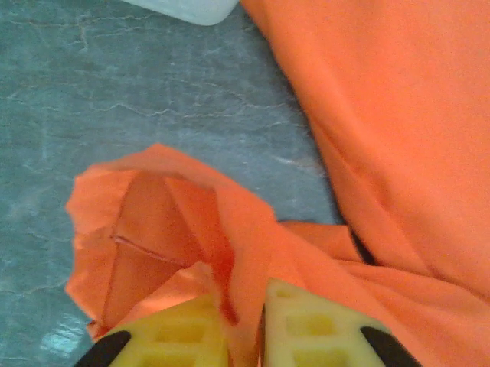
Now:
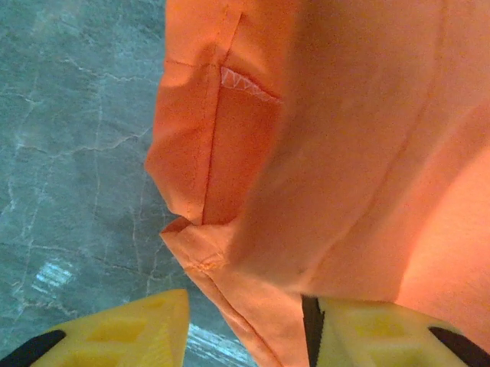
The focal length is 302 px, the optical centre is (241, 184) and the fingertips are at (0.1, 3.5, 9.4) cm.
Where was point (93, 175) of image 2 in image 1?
[46, 305]
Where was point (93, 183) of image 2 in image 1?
[45, 311]
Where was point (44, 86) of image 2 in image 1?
[14, 250]
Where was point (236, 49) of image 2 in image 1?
[120, 229]
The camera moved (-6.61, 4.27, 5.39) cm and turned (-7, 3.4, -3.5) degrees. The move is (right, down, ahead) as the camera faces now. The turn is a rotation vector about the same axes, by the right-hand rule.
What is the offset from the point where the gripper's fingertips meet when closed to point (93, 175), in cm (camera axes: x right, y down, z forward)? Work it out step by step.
Match in image 1: (46, 305)
Lens distortion: small
Corrected for the turn = (46, 305) rotated by (7, -3.4, 3.5) degrees = (22, 256)
Shift in y = 256 − 175 = 81 px
Pixels from centre = 256 − 184 = 72 px
Depth = (focal length × move down − pixels from centre × move ahead) ÷ shift = (302 × 4.27 − 72 × 5.39) ÷ 81 = (1289.54 − 388.08) ÷ 81 = 901.46 ÷ 81 = 11.1 cm
Right of the camera = (x − centre x) × depth ÷ focal length = (93 − 241) × 11.1 ÷ 302 = -5.4 cm
Down from the camera = (y − centre y) × depth ÷ focal length = (175 − 184) × 11.1 ÷ 302 = -0.3 cm
From the fingertips = (right, down, depth) − fingertips = (-5.4, -0.3, 11.1) − (0.1, 3.5, 9.4) = (-5.5, -3.8, 1.7) cm
Between the fingers? no
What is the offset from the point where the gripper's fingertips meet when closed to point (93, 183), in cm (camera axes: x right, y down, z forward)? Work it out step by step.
Match in image 1: (45, 311)
Lens distortion: small
Corrected for the turn = (45, 311) rotated by (7, -3.4, 3.5) degrees = (21, 261)
Shift in y = 261 − 183 = 78 px
Pixels from centre = 261 − 184 = 77 px
Depth = (focal length × move down − pixels from centre × move ahead) ÷ shift = (302 × 4.27 − 77 × 5.39) ÷ 78 = (1289.54 − 415.03) ÷ 78 = 874.51 ÷ 78 = 11.2 cm
Right of the camera = (x − centre x) × depth ÷ focal length = (93 − 241) × 11.2 ÷ 302 = -5.5 cm
Down from the camera = (y − centre y) × depth ÷ focal length = (183 − 184) × 11.2 ÷ 302 = 0.0 cm
From the fingertips = (right, down, depth) − fingertips = (-5.5, 0.0, 11.2) − (0.1, 3.5, 9.4) = (-5.6, -3.5, 1.8) cm
Between the fingers? no
